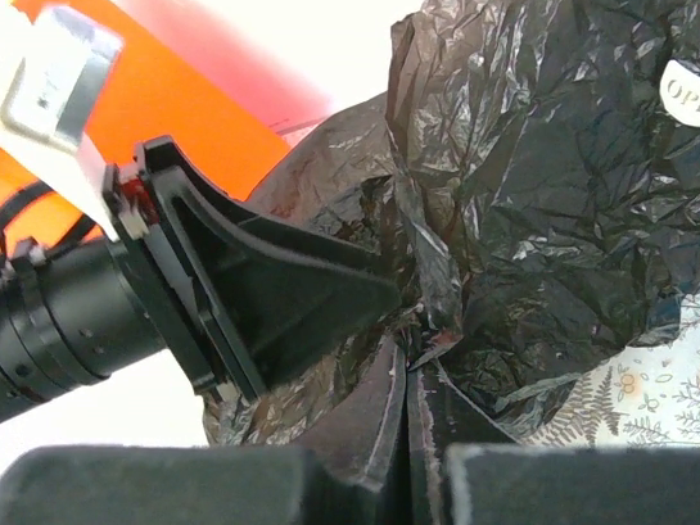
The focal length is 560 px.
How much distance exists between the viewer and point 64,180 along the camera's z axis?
0.20 metres

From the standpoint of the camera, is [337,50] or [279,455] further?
[337,50]

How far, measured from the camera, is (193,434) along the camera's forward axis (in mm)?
736

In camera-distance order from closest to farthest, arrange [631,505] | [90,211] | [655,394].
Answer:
[631,505], [90,211], [655,394]

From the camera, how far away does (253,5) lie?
69.8cm

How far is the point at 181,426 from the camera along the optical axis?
0.77 meters

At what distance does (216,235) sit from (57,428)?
776mm

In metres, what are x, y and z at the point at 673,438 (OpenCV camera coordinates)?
(0.207, 0.113, 0.330)

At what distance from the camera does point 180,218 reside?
205mm

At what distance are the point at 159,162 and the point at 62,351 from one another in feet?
0.28

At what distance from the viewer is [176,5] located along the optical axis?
74.6 centimetres

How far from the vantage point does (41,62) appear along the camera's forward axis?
0.620 feet

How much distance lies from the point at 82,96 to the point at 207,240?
0.06 m

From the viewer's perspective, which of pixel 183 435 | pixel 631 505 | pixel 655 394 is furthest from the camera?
pixel 183 435

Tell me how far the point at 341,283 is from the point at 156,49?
51.0 centimetres

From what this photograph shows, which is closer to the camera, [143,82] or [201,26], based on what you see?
[143,82]

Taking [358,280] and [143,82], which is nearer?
[358,280]

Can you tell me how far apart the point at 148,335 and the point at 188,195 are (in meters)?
0.06

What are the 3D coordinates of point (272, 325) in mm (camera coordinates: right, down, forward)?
(-32, 27, 239)

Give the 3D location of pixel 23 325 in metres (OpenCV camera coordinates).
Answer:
(-0.117, 0.023, 0.214)

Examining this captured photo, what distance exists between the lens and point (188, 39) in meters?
0.80

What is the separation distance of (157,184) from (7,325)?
0.251 feet

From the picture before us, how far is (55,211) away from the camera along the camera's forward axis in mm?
548
